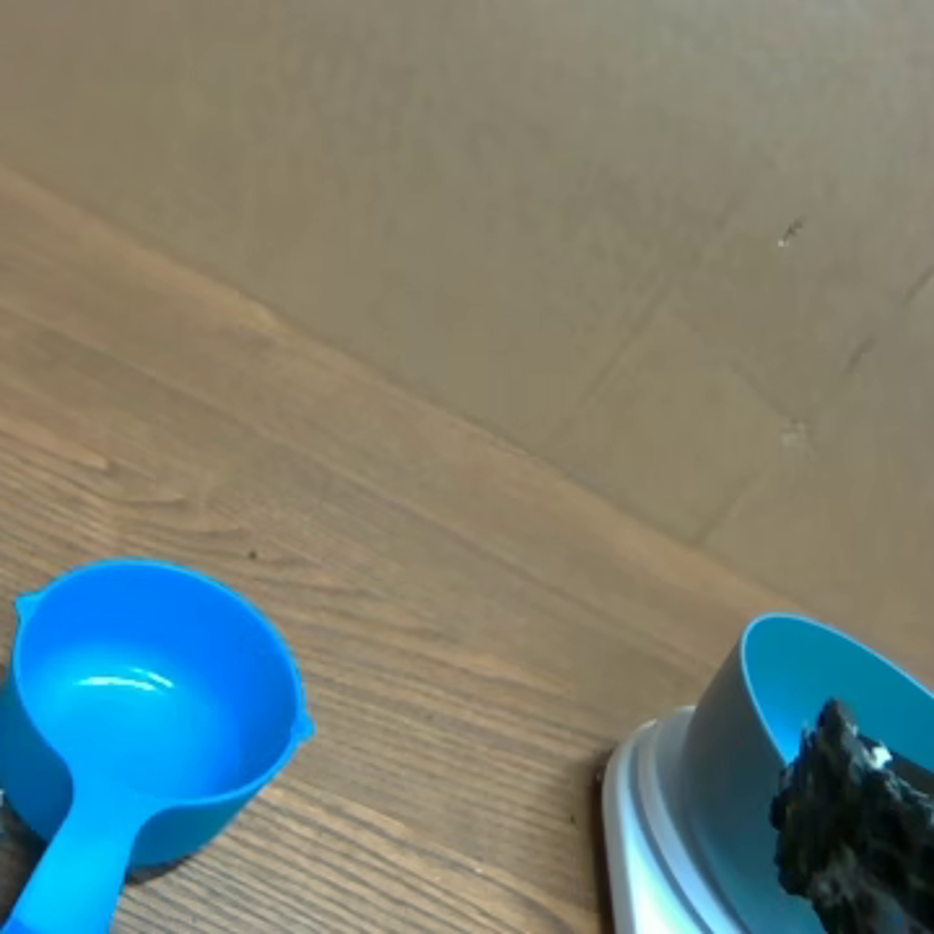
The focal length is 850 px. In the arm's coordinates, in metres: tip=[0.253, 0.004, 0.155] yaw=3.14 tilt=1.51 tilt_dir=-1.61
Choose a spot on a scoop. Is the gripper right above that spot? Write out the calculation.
Scoop: pixel (149, 701)
Going straight down, the gripper lands: below the picture
Offset right in the picture: about -0.008 m
Offset up in the picture: about 0.131 m
Picture right, in the arm's axes = (cos(yaw), sin(yaw)) = (cos(3.14), sin(3.14)) = (-1.000, 0.002)
Picture up, in the arm's axes = (-sin(yaw), cos(yaw)) = (-0.002, -1.000)
Move = offset right * picture right + offset up * picture up = -0.008 * (-1.000, 0.002) + 0.131 * (-0.002, -1.000) = (0.008, -0.131) m
New position = tip + move = (0.253, 0.004) + (0.008, -0.131) = (0.261, -0.127) m
Distance to move = sqrt(0.008^2 + (-0.131)^2) = 0.131 m
Lined up (within 0.02 m)? 0.131 >= 0.02, so no
